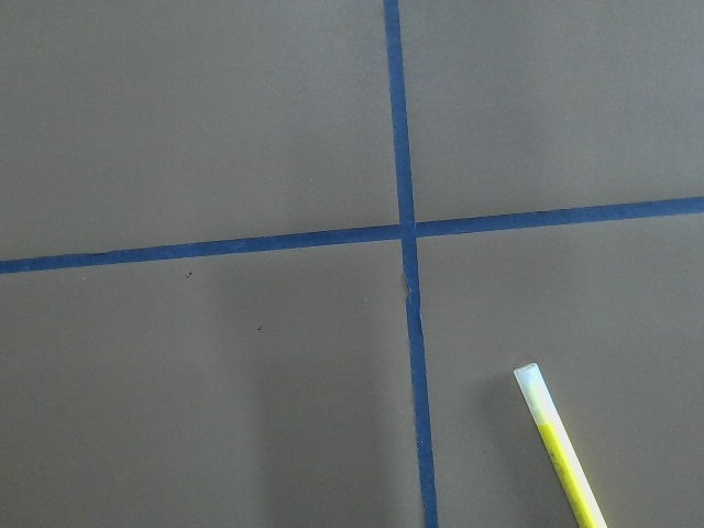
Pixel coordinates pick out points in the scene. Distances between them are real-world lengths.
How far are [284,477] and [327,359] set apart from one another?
8.9 cm

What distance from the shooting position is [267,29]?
36.2cm

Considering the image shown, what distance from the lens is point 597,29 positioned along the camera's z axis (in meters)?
0.332

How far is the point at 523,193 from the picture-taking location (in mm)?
337

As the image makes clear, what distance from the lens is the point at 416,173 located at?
0.347 metres

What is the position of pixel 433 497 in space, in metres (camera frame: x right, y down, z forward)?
(0.054, 0.159, 0.343)

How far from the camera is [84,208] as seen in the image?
38.0 centimetres

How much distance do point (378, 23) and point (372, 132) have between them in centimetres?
7.5

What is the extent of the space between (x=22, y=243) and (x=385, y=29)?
31.3cm

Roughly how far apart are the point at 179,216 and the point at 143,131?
6.9cm

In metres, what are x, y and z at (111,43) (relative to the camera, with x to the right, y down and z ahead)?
(-0.180, -0.163, 0.378)

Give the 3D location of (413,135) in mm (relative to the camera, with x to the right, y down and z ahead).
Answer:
(41, -86, 347)

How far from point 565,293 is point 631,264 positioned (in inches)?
1.77

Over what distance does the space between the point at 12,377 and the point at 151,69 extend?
0.255 meters

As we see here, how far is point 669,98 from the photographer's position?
326 millimetres

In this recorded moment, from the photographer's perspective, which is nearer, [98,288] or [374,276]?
[374,276]

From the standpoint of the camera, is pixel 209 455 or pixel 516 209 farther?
pixel 209 455

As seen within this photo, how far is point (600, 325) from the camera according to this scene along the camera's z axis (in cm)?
33.0

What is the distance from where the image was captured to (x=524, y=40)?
33.8 cm

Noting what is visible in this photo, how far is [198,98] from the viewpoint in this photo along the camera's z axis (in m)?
0.368

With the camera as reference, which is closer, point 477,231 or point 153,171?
point 477,231
